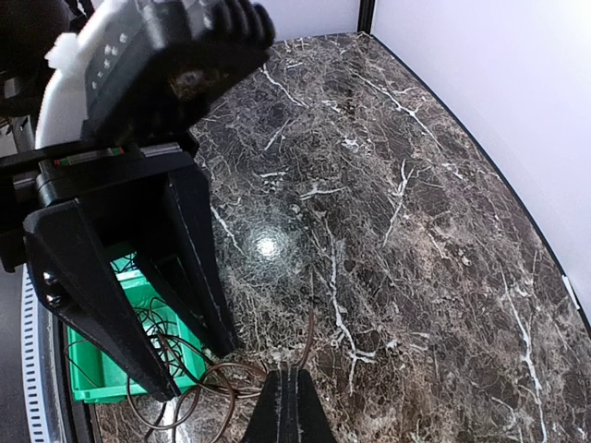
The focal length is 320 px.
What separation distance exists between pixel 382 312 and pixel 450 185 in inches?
9.61

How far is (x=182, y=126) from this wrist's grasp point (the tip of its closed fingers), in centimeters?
8.9

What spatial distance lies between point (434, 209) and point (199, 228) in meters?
0.408

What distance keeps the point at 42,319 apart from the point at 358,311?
0.444 metres

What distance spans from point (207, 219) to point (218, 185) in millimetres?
352

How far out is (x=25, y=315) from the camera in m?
0.352

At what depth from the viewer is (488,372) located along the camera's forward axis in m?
0.316

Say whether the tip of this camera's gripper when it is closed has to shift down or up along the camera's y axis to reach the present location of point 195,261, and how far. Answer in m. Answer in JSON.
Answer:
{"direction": "up", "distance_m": 0.037}

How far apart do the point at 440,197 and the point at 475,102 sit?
24.1cm

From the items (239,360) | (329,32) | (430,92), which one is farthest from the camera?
(329,32)

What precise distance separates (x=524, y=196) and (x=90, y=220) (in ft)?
2.024

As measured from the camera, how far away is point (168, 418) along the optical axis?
30.0 centimetres

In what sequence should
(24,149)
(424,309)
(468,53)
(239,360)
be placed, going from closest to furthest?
(24,149), (239,360), (424,309), (468,53)

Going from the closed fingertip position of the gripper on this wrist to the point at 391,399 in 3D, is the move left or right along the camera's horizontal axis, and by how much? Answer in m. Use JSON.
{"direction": "right", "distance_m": 0.119}

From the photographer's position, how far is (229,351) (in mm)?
123

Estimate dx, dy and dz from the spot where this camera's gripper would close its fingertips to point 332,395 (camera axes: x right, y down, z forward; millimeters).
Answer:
(51, 142, 223)

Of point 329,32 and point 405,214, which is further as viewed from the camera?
point 329,32

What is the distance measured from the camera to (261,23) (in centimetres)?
6.6

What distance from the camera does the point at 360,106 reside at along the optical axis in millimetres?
562

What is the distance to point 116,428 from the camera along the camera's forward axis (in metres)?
0.288

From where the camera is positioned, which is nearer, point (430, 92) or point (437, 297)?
point (437, 297)

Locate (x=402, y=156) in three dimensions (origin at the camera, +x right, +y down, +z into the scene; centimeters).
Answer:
(19.2, -10.9, 49.5)

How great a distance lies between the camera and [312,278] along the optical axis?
0.391 m

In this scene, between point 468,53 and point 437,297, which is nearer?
point 437,297

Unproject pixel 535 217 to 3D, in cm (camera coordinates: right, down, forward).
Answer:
(44.0, -0.9, 44.2)

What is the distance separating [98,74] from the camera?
66 millimetres

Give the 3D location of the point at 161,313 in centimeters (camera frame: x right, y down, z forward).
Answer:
(-15.0, 10.9, 34.9)
